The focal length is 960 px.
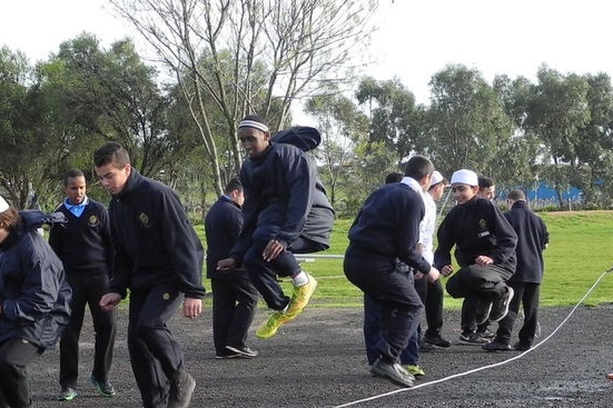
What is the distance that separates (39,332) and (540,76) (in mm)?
73400

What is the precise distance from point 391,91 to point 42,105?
109ft

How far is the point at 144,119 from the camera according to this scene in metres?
48.9

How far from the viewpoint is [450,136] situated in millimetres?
71661

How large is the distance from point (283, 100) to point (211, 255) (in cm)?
1042

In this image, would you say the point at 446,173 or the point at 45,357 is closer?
the point at 45,357

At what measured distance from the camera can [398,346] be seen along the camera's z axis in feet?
29.8

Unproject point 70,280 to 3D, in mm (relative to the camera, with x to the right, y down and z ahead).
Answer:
(-2173, 705, 8996)

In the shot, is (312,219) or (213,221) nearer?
(312,219)

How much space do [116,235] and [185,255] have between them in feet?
2.38

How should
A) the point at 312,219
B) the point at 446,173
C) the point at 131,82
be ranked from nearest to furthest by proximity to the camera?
the point at 312,219
the point at 131,82
the point at 446,173

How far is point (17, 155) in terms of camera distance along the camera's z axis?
50269 mm

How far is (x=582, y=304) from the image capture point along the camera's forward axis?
16.9m

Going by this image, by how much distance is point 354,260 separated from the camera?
30.0 feet

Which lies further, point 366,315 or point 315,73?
point 315,73

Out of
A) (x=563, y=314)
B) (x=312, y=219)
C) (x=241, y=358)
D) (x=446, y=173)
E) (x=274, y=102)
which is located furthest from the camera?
(x=446, y=173)

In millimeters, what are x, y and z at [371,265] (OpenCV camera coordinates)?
(608, 576, 9033)

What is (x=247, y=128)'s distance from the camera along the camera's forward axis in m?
8.61

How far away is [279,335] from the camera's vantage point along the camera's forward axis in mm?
13174

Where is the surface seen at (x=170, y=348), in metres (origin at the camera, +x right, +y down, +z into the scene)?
(-0.99, 1.05, 7.10)

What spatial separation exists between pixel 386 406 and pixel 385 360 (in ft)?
3.34

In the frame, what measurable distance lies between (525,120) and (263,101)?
58.0 meters

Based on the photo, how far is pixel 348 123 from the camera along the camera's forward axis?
68.6m
